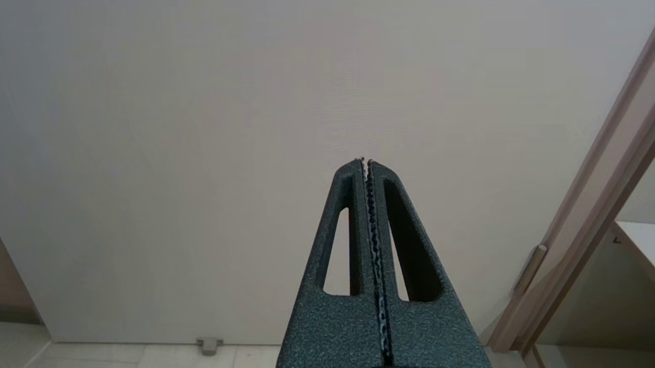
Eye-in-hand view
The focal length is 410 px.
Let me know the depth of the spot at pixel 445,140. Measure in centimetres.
58.6 cm or so.
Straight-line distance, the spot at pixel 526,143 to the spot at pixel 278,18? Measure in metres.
My estimate is 0.389 m.
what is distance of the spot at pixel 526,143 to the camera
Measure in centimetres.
59.3 cm, roughly.
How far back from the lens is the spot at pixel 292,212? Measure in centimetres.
The depth is 65.2 cm.
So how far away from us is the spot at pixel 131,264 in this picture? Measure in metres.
Roughly 0.709 m.
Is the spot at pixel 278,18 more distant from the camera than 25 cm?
yes
